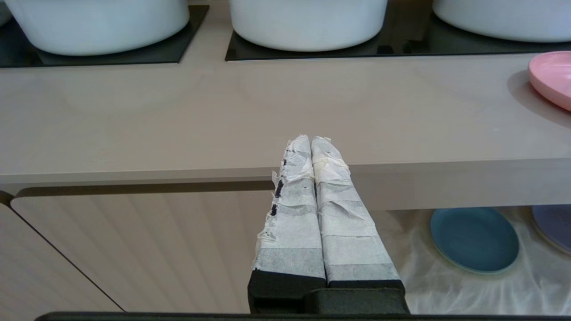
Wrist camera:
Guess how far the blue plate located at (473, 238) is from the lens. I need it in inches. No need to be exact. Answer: I'd estimate 28 inches.
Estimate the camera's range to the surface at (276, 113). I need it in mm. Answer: Approximately 402 millimetres.
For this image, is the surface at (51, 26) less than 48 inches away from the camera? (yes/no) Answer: yes
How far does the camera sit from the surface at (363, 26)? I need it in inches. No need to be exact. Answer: The depth is 21 inches.
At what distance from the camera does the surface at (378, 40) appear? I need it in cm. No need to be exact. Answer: About 58 centimetres from the camera.
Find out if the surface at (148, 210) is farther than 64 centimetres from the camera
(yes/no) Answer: no
